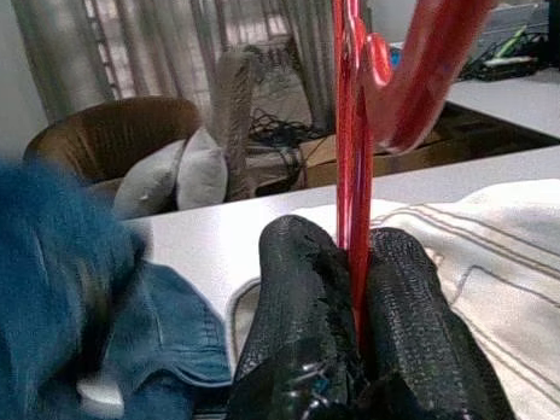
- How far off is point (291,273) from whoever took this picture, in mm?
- 73 mm
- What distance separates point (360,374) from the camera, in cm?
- 6 cm
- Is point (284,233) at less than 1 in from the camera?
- no
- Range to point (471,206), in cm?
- 22 cm
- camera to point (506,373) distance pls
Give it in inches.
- 7 in
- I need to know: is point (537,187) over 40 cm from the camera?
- yes
